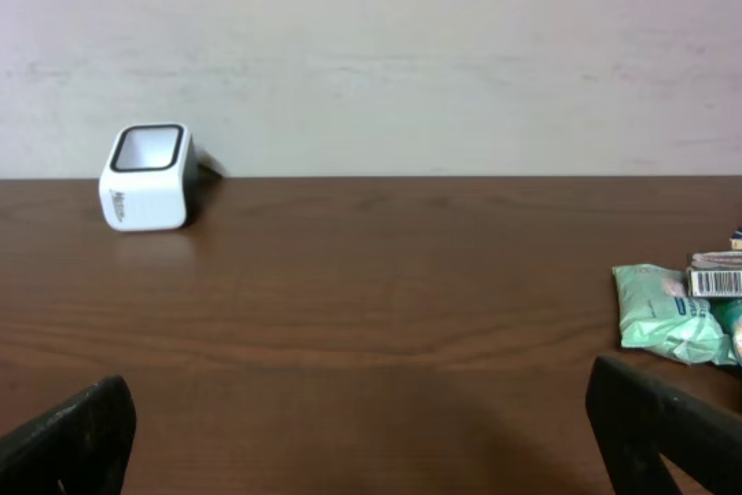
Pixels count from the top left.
How far away along the pointing direction is the pale green packet at pixel [669, 325] from the gripper fingertips? No need to be exact.
19 cm

Please report the left/right offset of the pale green packet at pixel [669, 325] from the gripper. No need to be exact.
23 cm right

Tell me how much farther the gripper must advance to line up with the dark green Zam-Buk box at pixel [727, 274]. No need to be exact.
22 cm

